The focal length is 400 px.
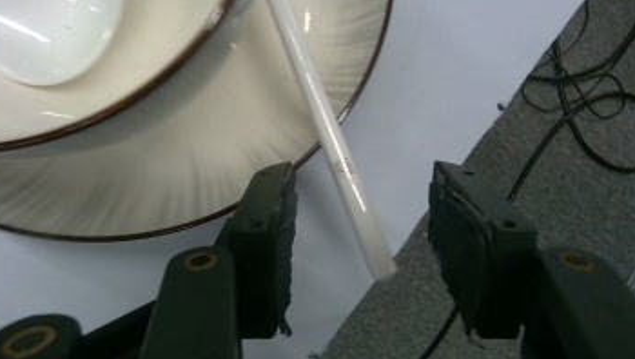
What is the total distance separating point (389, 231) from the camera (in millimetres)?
157

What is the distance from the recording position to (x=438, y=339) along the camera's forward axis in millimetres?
834

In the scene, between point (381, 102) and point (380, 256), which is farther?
point (381, 102)

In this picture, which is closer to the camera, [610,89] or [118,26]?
[118,26]

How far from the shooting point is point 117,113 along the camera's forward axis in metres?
0.08

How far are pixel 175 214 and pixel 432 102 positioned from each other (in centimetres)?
10.8

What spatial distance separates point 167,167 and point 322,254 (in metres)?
0.07

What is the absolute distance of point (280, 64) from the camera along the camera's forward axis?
147 millimetres

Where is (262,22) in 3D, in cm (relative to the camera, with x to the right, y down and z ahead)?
(-2.1, -5.9, 14.8)

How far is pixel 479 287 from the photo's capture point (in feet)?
0.24

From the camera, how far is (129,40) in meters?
0.13

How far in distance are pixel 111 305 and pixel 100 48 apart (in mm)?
90

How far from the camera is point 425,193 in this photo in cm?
15.9

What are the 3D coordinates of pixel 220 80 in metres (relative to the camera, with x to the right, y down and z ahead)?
(-0.036, -0.037, 0.146)

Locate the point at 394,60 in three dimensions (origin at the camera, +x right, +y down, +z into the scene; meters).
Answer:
(0.032, -0.049, 0.160)

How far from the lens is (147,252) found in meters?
0.15

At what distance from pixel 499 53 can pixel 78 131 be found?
0.16 m

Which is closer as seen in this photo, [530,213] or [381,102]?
[381,102]

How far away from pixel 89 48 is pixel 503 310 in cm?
13.5

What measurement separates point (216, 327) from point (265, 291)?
0.066 feet

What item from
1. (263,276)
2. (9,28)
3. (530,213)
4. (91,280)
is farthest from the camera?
(530,213)

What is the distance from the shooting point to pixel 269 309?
0.250ft

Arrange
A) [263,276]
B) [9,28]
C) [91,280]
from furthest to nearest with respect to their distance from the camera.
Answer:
[91,280] > [9,28] > [263,276]
